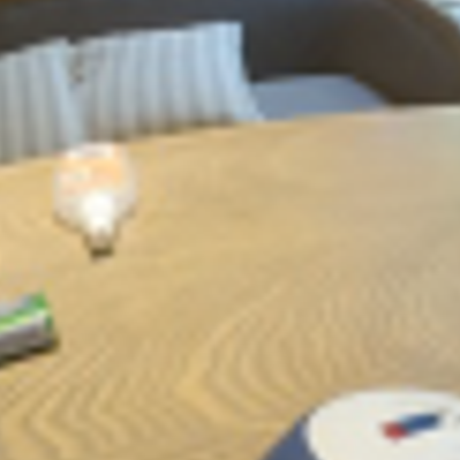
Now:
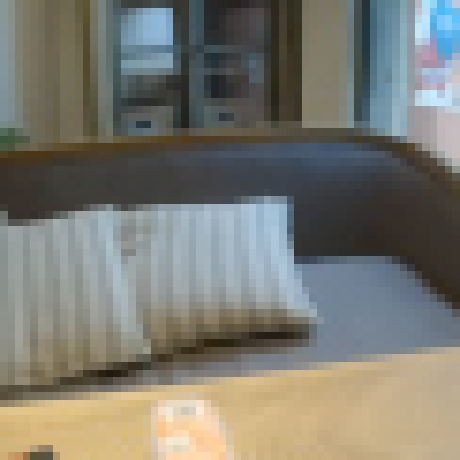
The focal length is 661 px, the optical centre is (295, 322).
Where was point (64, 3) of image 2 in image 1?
out of view
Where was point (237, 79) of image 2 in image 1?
out of view
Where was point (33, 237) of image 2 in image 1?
out of view
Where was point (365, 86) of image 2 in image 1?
out of view
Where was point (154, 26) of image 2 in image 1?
out of view
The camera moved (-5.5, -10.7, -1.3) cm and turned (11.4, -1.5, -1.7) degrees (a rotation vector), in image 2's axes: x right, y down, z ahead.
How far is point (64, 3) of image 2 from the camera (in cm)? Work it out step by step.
Match in image 1: out of view, so can't triangulate
Depth: about 249.3 cm
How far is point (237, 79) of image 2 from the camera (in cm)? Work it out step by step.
Match in image 1: out of view, so can't triangulate
Depth: about 270.5 cm
